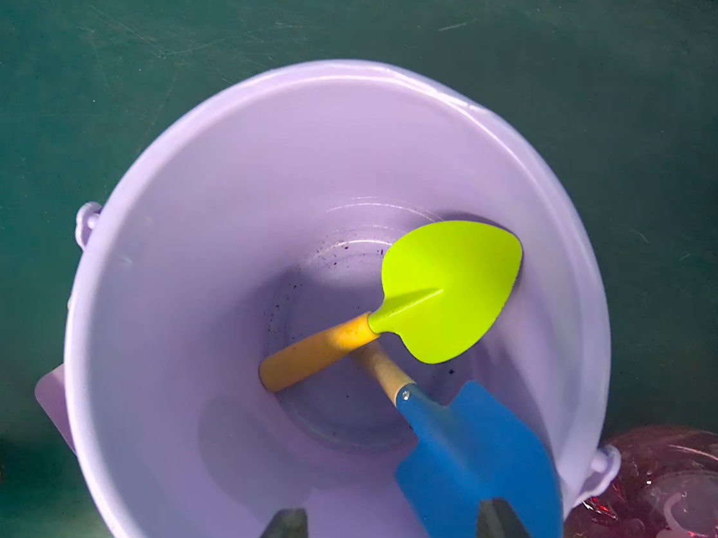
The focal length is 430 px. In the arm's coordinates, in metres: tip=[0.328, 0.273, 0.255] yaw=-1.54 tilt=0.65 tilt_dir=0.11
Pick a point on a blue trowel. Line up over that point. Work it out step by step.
Blue trowel: at (476, 455)
Spot straight below the gripper: (392, 425)
Gap right in the picture ≈ 0.036 m
Gap up in the picture ≈ 0.004 m
Picture right, in the arm's axes = (cos(yaw), sin(yaw)) = (cos(-1.54), sin(-1.54)) = (0.031, -1.000)
Picture up, in the arm's axes = (-sin(yaw), cos(yaw)) = (1.000, 0.031)
Move = gap right × picture right + gap up × picture up = 0.036 × (0.031, -1.000) + 0.004 × (1.000, 0.031) = (0.005, -0.036) m
New position = tip + move = (0.328, 0.273) + (0.005, -0.036) = (0.333, 0.237) m
Length of the move = √(0.005² + (-0.036)²) = 0.036 m
Lined up before moving (within 0.02 m)? 0.036 ≥ 0.02, so no
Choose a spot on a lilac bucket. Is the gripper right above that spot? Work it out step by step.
Lilac bucket: at (126, 301)
Spot straight below the gripper: (392, 425)
Gap right in the picture ≈ -0.112 m
Gap up in the picture ≈ 0.061 m
Picture right, in the arm's axes = (cos(yaw), sin(yaw)) = (cos(-1.54), sin(-1.54)) = (0.031, -1.000)
Picture up, in the arm's axes = (-sin(yaw), cos(yaw)) = (1.000, 0.031)
Move = gap right × picture right + gap up × picture up = -0.112 × (0.031, -1.000) + 0.061 × (1.000, 0.031) = (0.058, 0.114) m
New position = tip + move = (0.328, 0.273) + (0.058, 0.114) = (0.386, 0.387) m
Length of the move = √(0.058² + 0.114²) = 0.128 m
Lined up (within 0.02 m)? 0.128 ≥ 0.02, so no
